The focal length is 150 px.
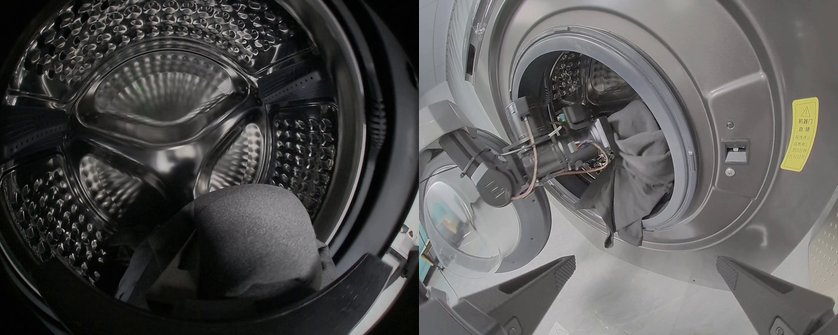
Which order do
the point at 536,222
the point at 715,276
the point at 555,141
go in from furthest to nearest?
the point at 536,222, the point at 715,276, the point at 555,141

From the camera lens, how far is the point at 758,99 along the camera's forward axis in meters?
0.07

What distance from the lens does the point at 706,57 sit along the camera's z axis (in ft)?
0.25

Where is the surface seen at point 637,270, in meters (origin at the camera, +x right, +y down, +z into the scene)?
(0.030, 0.379, 0.481)

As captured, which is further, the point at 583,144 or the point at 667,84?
the point at 583,144

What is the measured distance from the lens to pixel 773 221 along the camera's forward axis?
0.11m

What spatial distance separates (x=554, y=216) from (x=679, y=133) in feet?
3.67

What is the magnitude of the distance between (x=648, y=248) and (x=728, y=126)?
0.30 meters

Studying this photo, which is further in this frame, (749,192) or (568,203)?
(568,203)

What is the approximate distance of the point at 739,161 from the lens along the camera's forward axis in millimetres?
105

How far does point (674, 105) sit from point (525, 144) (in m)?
0.20

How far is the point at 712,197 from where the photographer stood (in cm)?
14.2

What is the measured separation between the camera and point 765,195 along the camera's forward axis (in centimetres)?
10.2

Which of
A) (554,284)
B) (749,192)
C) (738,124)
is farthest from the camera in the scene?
(749,192)

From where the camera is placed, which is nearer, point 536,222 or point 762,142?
point 762,142

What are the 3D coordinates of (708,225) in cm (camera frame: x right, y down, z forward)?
(10.4, 7.5, 17.2)

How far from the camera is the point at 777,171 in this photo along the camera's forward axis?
0.09 m

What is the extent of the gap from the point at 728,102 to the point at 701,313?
20.43 inches

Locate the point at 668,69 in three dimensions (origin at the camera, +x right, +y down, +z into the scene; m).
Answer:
(0.027, -0.071, 0.096)

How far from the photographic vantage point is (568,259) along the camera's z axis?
0.286 ft

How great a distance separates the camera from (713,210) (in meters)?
0.15

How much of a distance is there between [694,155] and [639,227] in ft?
0.62

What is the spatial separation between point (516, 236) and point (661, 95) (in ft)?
1.55
